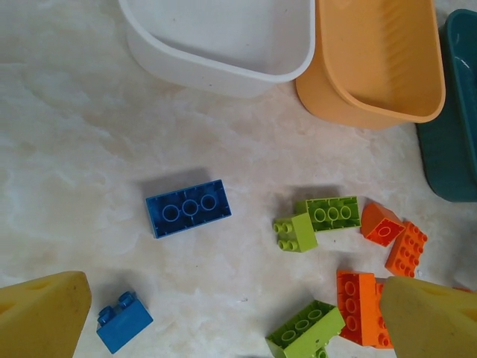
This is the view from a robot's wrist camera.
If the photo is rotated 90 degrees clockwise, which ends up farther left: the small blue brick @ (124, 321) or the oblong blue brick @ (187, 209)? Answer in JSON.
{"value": "the small blue brick"}
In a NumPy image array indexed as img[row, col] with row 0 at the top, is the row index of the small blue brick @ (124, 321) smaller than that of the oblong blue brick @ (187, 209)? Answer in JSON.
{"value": "no"}
